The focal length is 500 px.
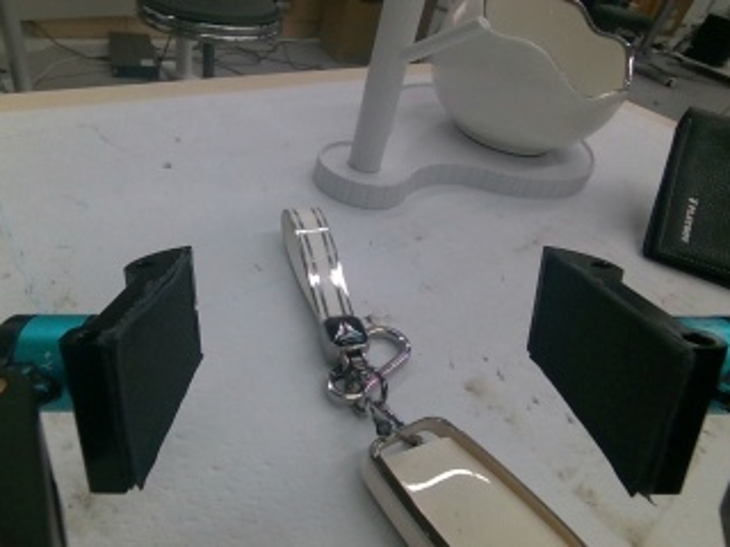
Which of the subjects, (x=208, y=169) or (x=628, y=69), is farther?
(x=628, y=69)

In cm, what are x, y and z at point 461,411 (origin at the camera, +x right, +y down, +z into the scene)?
(3.7, 5.3, 19.3)

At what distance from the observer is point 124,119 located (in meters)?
0.311

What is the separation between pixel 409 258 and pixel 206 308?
10.9 cm

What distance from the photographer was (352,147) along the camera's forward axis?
0.294 m

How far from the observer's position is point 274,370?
186mm

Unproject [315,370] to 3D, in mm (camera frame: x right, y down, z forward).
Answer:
(-19, 38, 191)

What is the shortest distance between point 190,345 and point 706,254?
317mm

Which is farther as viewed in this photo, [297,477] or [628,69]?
[628,69]

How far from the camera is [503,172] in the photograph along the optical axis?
0.336m

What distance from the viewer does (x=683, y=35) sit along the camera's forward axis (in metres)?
3.724

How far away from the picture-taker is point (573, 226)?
0.329m

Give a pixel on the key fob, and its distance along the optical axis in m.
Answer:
[452,491], 0.150 m

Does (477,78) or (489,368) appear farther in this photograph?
(477,78)

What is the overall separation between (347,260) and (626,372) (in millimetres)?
174

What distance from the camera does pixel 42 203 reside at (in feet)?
0.750

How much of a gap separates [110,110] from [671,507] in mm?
362

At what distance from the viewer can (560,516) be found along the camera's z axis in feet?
0.555
